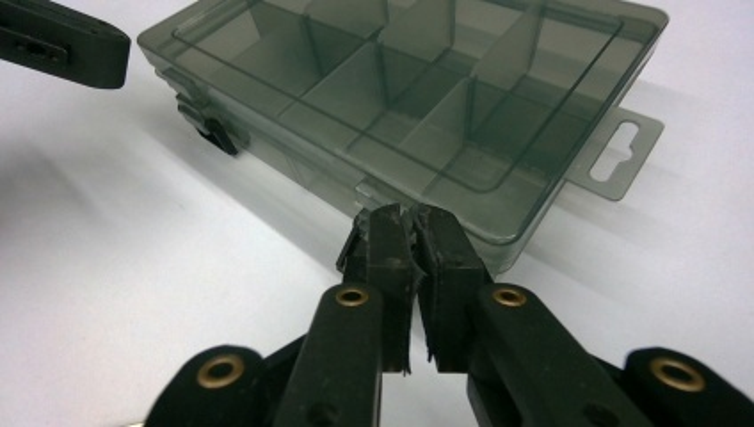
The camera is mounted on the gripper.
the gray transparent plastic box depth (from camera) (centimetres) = 16
